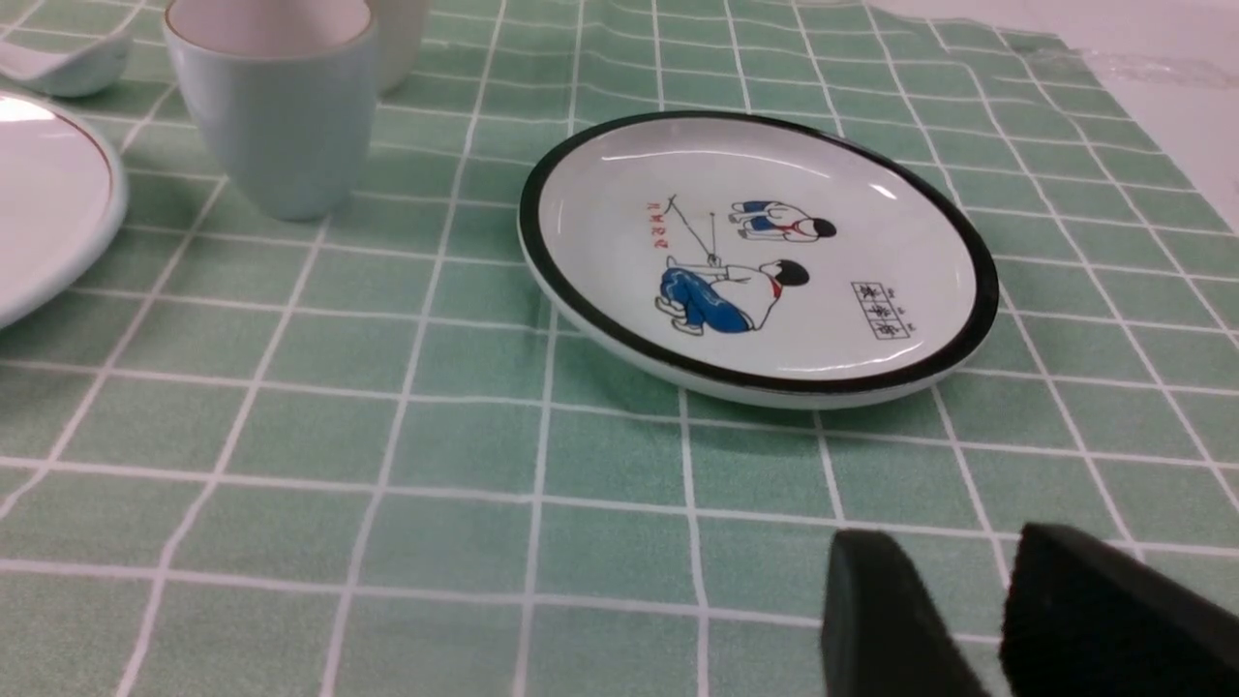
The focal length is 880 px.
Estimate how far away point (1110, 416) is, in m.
0.326
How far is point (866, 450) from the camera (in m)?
0.299
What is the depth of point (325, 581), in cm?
23.8
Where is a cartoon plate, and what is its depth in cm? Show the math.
Pixel: (760, 256)
Edges: (520, 204), (994, 317)
Span in pixels = √((994 - 520)² + (317 - 204)²) = 487 px
True span ≈ 18.5 cm
Distance from the camera = focal length · true span / span in pixels = 880 · 18.5 / 487 = 33.4 cm
